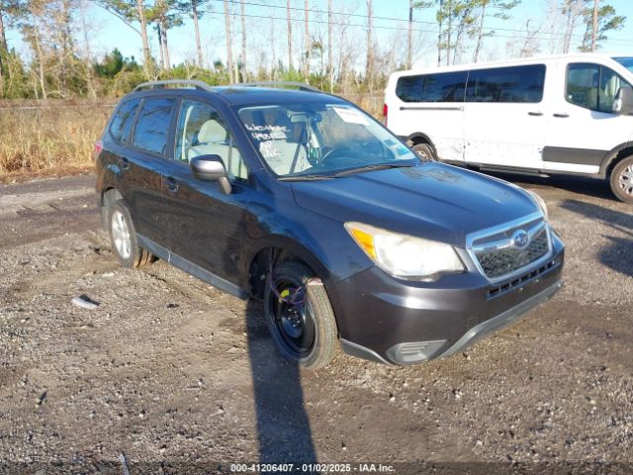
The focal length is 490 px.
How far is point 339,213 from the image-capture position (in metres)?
2.85

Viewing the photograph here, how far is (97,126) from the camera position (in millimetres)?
14328

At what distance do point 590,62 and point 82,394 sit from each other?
7975mm

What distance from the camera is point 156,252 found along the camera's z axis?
450cm

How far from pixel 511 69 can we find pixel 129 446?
8.29 metres

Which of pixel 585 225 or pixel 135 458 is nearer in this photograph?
pixel 135 458

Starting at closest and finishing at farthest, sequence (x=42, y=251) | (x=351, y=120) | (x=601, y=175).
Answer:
(x=351, y=120) < (x=42, y=251) < (x=601, y=175)

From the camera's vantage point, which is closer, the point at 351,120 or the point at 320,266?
the point at 320,266

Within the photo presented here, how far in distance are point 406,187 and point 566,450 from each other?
1729 mm

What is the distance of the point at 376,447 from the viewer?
257 cm

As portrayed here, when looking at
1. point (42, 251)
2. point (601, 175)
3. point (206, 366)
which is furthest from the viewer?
point (601, 175)

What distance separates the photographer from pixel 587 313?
3.96 m

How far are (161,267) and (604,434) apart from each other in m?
4.16

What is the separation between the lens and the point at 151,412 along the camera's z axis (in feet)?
9.48

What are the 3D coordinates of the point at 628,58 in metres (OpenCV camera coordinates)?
(4.68, -2.68, 7.40)

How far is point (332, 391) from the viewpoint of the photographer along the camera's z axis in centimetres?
305

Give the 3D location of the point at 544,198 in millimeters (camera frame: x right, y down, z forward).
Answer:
(3694, -633, 7996)

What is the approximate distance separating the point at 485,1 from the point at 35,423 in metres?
40.7

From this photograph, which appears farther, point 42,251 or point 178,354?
point 42,251

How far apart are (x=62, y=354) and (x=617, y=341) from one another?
396 centimetres

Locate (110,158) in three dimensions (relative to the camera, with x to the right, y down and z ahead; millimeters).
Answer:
(-2120, -808, 5074)

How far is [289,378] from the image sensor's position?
318 cm

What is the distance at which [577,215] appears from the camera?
22.5 feet
